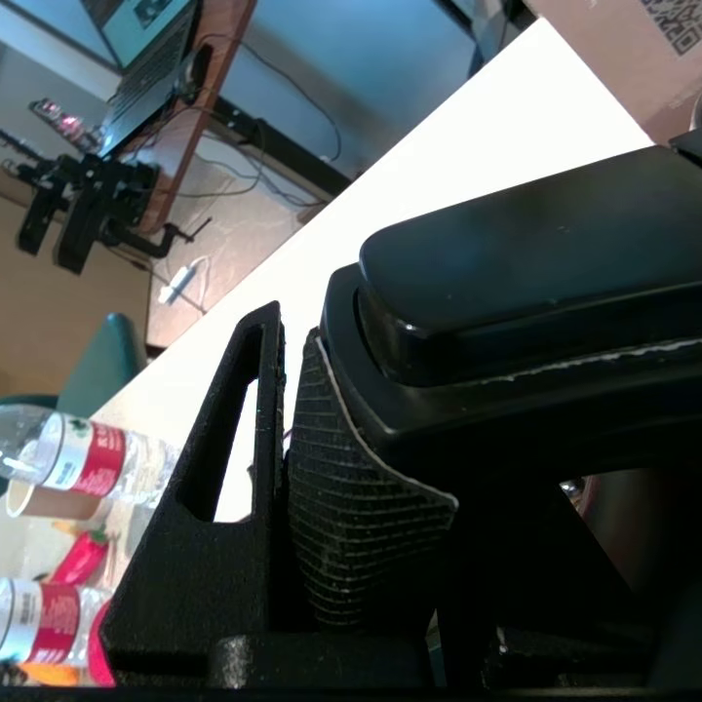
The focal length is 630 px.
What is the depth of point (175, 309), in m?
2.712
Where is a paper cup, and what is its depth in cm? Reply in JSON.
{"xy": [35, 500], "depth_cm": 64.1}
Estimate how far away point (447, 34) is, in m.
1.572
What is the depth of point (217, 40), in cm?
105.5
